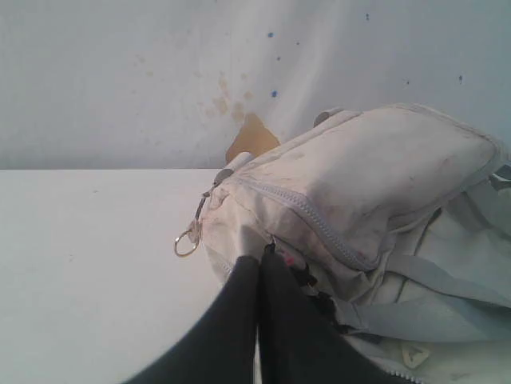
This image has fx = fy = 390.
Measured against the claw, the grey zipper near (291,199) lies right.
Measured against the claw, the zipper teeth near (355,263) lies right.
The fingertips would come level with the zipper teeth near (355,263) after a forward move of 18.9 centimetres.
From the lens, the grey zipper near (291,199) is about 31.7 centimetres away.
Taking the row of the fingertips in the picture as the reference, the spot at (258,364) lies below it.
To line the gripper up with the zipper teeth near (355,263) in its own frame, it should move 8.5 centimetres right and 11.8 centimetres down.
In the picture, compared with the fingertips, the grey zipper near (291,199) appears higher.
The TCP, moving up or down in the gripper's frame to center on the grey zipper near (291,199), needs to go 5.9 centimetres down.
